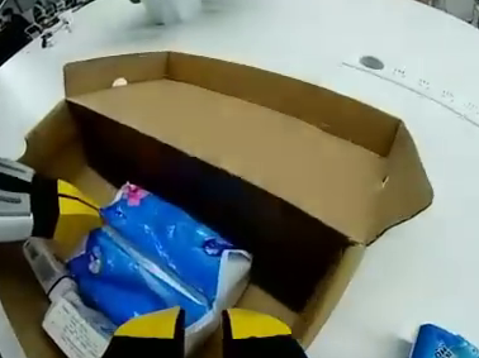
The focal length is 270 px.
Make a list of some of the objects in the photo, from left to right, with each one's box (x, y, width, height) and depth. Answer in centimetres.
1. blue wet wipes pack: [68, 228, 142, 98], 17.3 cm
2. blue wet wipes pack: [103, 183, 148, 118], 16.5 cm

